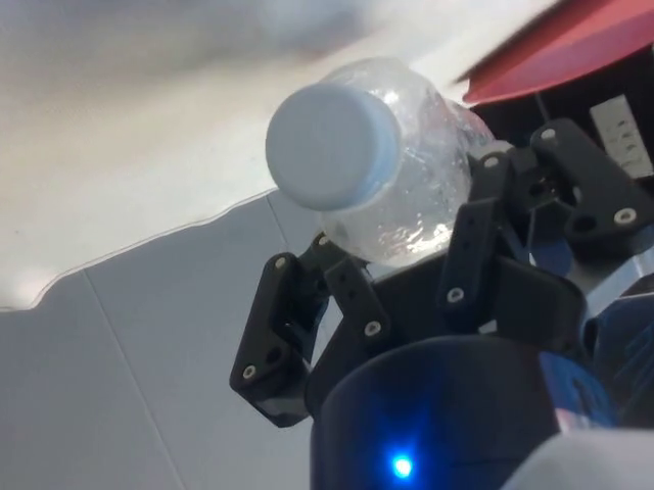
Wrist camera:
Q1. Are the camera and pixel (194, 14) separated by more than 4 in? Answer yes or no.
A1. Yes.

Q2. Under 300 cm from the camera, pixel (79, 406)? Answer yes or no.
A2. Yes.

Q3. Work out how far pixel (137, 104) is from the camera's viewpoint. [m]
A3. Around 0.224 m.

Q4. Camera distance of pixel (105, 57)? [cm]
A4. Around 17.4 cm.

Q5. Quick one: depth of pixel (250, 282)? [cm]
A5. Around 130.7 cm.

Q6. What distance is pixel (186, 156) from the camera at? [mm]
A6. Around 344 mm.

